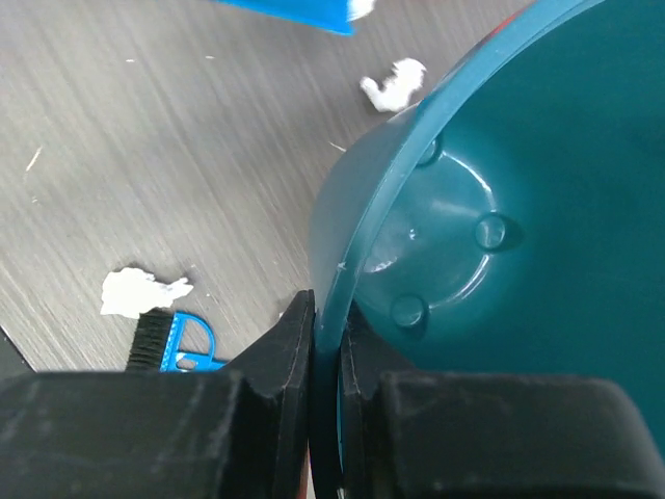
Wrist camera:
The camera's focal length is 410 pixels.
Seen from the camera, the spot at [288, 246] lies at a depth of 45.0 cm.
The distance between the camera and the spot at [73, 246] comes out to 38.2 cm.
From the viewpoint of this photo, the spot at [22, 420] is 3.2 cm away.
